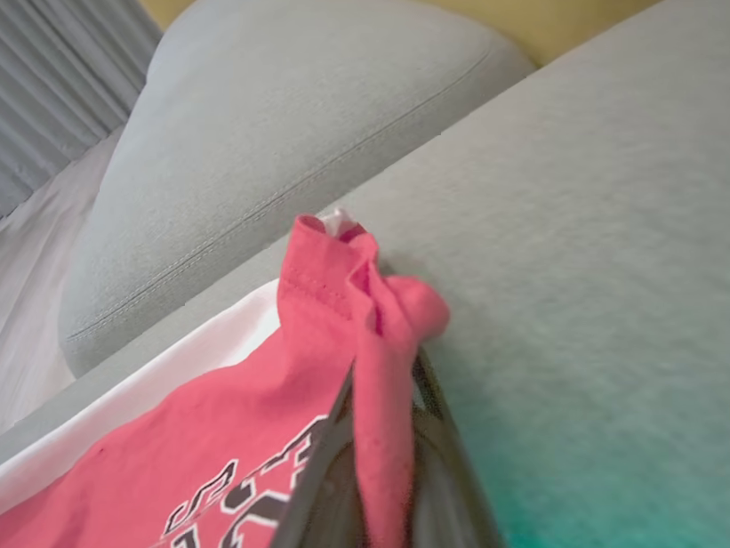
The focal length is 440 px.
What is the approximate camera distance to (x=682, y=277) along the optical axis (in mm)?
118

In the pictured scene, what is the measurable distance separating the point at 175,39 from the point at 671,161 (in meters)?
1.77

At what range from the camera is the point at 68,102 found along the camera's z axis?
3.04m

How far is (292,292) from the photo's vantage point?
12.1 cm

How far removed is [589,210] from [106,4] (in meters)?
3.54

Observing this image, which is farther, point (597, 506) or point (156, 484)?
point (156, 484)

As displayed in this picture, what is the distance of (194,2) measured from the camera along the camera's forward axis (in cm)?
221.4

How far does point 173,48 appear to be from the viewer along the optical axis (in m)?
1.38

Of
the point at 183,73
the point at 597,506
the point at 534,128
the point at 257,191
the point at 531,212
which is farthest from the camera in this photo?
the point at 183,73

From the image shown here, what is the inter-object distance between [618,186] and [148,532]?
18.8 cm

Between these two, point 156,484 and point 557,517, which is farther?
point 156,484

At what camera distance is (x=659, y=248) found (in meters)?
0.13

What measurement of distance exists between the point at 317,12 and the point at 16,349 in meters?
1.44

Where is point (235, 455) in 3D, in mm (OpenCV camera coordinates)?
(-37, 51, 121)

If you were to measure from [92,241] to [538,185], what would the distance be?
1.566 feet

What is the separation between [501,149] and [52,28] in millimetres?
3563

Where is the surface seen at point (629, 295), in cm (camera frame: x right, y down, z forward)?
(7.6, 0.6, 12.2)

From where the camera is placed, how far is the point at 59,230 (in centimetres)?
213.5

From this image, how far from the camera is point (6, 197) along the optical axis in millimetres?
3195

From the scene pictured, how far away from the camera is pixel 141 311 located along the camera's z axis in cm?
41.5

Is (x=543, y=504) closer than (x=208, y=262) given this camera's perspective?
Yes

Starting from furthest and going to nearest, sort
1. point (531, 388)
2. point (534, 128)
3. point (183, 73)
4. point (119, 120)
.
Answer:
1. point (119, 120)
2. point (183, 73)
3. point (534, 128)
4. point (531, 388)

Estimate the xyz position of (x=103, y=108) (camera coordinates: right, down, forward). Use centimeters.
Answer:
(-175.2, -110.6, 311.2)
